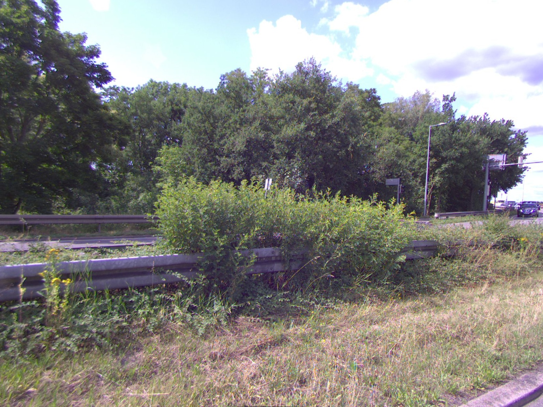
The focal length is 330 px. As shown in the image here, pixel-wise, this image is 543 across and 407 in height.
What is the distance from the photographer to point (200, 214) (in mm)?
3597

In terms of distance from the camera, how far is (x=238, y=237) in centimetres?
362

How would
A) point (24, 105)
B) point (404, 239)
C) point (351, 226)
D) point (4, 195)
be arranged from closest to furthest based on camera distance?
point (351, 226) → point (404, 239) → point (24, 105) → point (4, 195)

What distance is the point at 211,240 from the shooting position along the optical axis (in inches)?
138

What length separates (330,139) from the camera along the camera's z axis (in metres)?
23.9

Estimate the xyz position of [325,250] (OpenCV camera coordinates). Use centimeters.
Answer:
(69, 58, 428)

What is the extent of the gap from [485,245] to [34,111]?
15.1 metres

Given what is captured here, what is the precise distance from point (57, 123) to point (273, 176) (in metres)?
11.5

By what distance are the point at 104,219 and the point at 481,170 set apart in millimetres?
47927

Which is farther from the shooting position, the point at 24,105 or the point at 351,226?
the point at 24,105

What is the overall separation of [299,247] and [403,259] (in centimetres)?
216

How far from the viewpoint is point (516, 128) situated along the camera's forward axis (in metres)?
49.4

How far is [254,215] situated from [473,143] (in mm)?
45495

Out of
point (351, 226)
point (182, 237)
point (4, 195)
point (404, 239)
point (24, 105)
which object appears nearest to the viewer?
point (182, 237)

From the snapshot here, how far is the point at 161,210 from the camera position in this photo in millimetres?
3506

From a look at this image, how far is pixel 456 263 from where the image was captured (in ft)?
18.4

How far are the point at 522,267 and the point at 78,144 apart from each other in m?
15.9

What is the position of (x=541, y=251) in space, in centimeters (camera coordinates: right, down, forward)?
(597, 103, 743)

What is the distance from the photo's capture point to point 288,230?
4.35m

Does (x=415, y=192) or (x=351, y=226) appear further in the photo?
(x=415, y=192)

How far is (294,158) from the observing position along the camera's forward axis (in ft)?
72.0

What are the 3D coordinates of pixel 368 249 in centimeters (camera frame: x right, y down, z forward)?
(140, 64, 480)

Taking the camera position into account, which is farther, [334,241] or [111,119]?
[111,119]
